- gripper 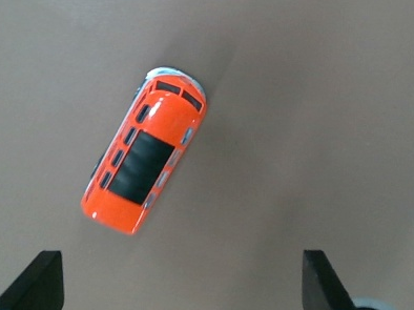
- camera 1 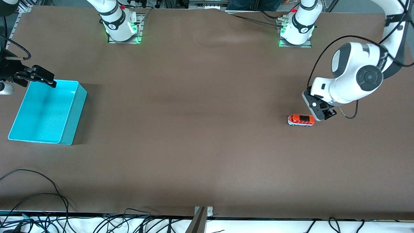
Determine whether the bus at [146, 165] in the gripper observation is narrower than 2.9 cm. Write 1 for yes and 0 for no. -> 0
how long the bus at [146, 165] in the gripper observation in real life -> 12.7 cm
